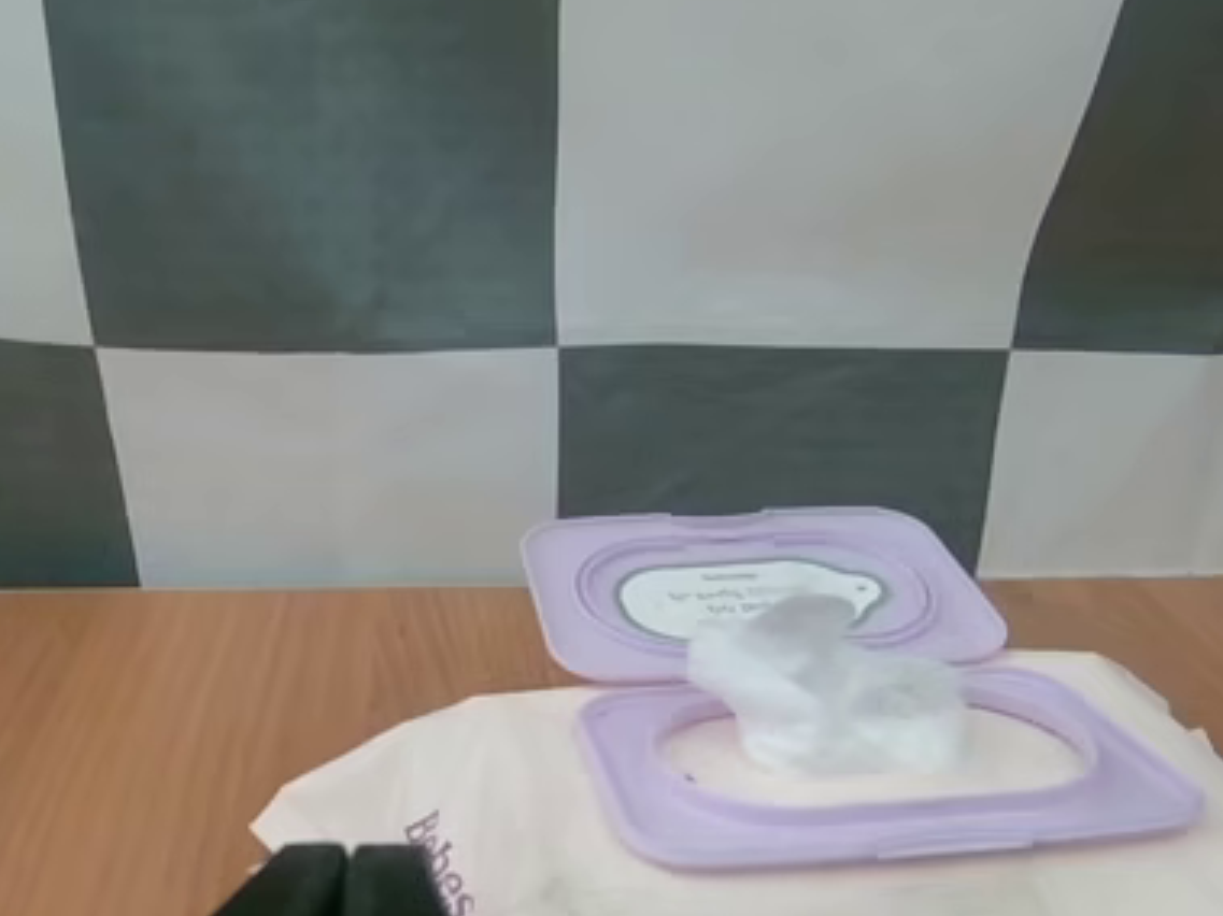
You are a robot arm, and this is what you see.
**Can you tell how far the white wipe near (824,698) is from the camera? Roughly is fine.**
10 in or so.

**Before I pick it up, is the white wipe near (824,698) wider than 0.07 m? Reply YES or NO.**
NO.

